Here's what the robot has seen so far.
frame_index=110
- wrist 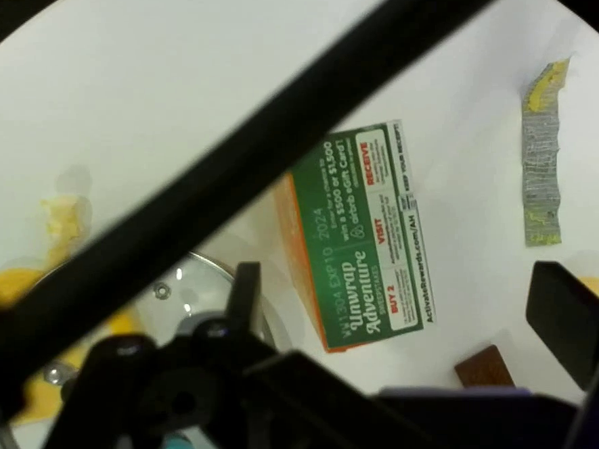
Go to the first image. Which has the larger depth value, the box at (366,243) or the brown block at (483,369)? brown block
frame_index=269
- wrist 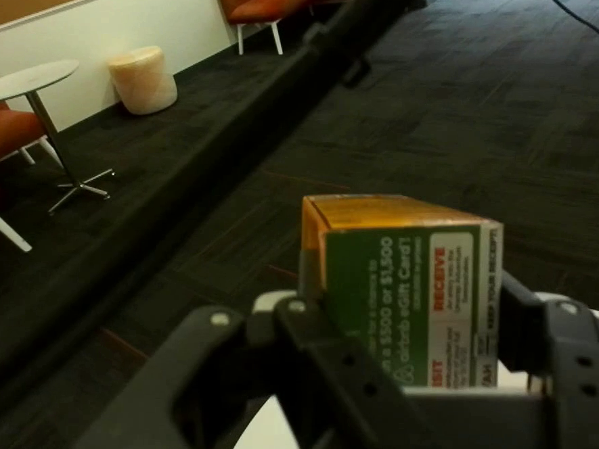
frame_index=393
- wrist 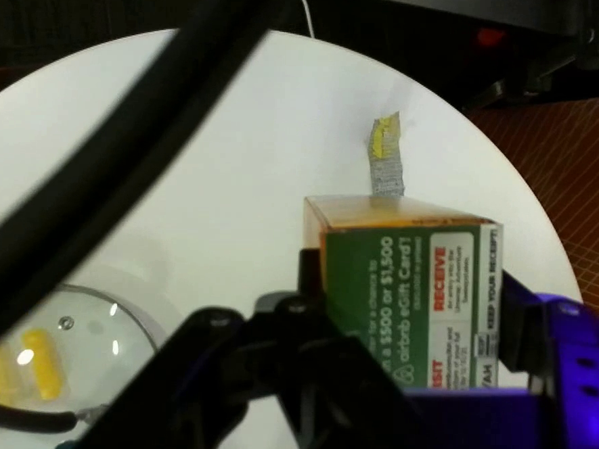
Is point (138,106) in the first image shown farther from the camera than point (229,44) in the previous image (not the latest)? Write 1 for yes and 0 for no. 0
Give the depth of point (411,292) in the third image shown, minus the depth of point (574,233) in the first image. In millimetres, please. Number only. -215
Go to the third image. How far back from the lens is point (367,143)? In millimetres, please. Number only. 399
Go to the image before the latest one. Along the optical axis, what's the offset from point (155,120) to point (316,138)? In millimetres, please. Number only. -996
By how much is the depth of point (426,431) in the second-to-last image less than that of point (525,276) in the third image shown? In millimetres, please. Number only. 330
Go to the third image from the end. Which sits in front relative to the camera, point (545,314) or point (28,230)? point (545,314)
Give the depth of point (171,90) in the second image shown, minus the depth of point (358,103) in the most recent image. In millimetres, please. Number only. 3928
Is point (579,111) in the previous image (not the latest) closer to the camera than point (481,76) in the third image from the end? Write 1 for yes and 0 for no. 0
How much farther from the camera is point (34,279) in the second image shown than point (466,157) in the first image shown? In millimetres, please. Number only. 2118
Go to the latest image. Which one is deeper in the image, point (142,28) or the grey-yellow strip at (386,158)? point (142,28)
